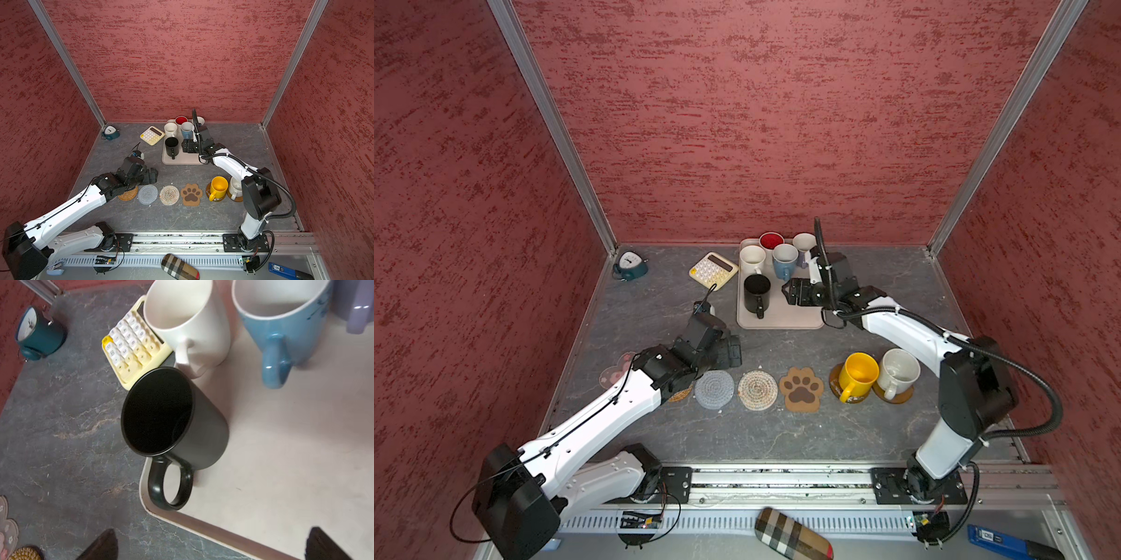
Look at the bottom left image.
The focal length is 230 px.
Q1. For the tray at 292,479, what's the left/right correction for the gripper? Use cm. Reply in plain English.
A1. The left/right gap between the gripper fingers and the tray at 292,479 measures 8.9 centimeters right.

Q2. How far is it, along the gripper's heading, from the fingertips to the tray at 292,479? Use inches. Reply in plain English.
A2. Depth-wise, along the approach, the tray at 292,479 lies in front of the fingers by 4.7 inches.

